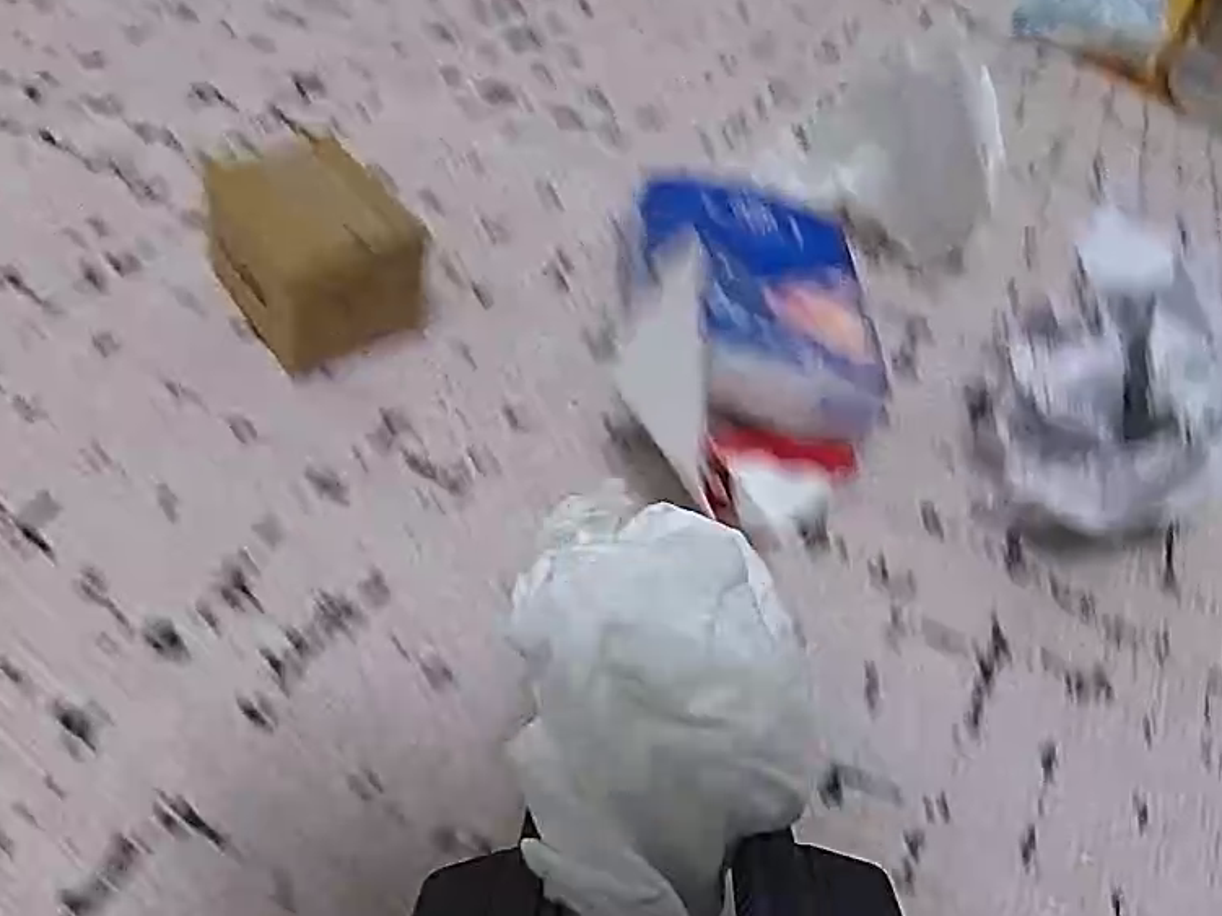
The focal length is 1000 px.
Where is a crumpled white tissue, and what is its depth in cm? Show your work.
Position in the image: (658, 695)
Edge pixels: (513, 774), (815, 715)
Span in the image = √((815 − 513)² + (774 − 715)²) = 308 px
Physical span ≈ 3.3 cm
Depth = focal length × physical span / span in the image = 1000 × 3.3 / 308 = 10.7 cm
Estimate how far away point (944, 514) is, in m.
0.209
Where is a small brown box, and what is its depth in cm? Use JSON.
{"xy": [316, 256], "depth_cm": 17.6}
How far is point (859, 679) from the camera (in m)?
0.176
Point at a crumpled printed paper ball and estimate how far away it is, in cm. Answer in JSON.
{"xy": [1121, 402], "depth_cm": 18.8}
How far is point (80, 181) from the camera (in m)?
0.218
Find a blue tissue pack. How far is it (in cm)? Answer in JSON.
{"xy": [763, 305], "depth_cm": 20.5}
